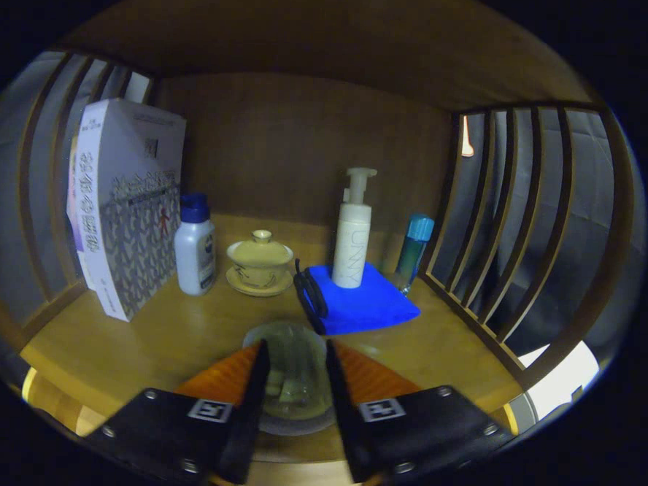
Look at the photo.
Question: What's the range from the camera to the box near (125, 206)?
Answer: roughly 167 mm

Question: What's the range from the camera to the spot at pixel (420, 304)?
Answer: roughly 330 mm

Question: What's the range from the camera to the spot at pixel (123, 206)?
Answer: roughly 163 mm

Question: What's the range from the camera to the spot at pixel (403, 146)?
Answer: roughly 353 mm

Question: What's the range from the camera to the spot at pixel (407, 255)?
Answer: roughly 323 mm

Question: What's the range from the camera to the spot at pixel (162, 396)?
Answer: roughly 53 mm

